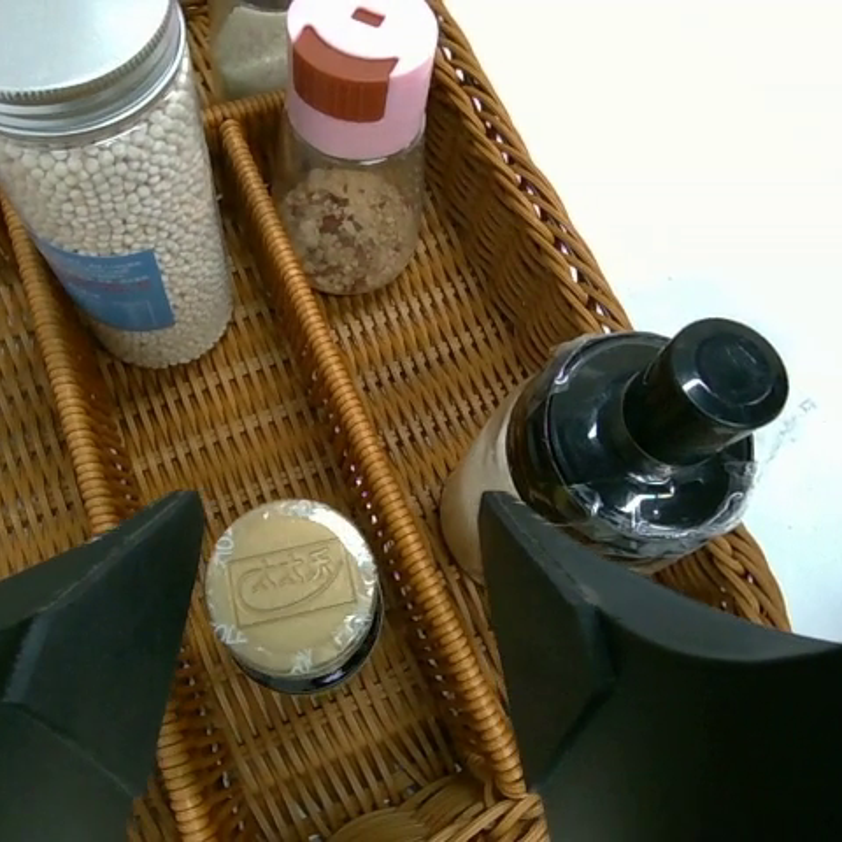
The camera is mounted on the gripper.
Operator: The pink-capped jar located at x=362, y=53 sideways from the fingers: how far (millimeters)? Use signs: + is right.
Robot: +6
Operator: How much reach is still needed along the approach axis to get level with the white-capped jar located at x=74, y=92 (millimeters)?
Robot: 63
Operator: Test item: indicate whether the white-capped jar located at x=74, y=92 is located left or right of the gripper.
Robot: left
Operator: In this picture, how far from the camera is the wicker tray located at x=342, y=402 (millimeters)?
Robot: 225
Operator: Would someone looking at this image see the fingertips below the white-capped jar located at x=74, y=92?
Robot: yes
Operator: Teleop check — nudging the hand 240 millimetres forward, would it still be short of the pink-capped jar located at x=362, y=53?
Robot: no
